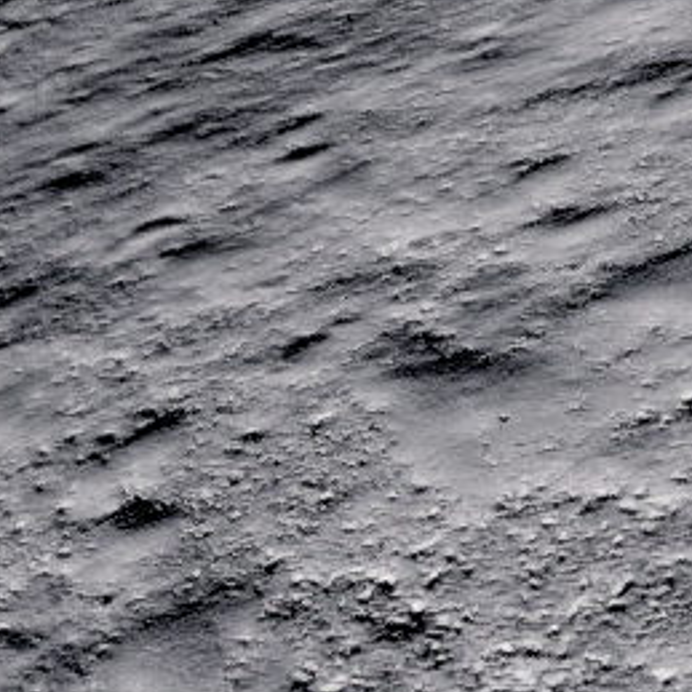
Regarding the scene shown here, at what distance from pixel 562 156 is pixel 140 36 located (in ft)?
39.4

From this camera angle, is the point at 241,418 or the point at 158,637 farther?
the point at 241,418

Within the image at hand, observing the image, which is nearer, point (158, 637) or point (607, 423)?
point (158, 637)

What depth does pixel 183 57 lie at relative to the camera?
15.8 meters

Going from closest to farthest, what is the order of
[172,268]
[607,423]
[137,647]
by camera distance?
[137,647]
[607,423]
[172,268]

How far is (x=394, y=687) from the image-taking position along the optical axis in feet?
13.1

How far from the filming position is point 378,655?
4.20 meters

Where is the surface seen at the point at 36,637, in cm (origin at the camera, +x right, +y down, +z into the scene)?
(-199, 186, 511)

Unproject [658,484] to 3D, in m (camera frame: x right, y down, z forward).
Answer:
(1.67, 0.78, 4.62)

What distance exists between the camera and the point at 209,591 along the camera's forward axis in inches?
196

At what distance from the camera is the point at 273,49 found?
14.4 metres

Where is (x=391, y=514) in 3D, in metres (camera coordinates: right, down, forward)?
(0.27, 1.03, 5.06)

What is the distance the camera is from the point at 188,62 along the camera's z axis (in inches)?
607

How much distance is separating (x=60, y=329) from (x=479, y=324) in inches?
179

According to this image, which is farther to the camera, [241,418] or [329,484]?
[241,418]

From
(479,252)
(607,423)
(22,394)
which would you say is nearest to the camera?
(607,423)

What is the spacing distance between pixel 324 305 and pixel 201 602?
3176mm

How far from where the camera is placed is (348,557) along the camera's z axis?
4869 millimetres

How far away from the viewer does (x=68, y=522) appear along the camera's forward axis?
6.04m

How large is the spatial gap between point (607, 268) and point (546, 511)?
7.96 ft

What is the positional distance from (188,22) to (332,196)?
9.76 meters

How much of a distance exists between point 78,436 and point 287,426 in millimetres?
1973

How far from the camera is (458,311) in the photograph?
6697 millimetres
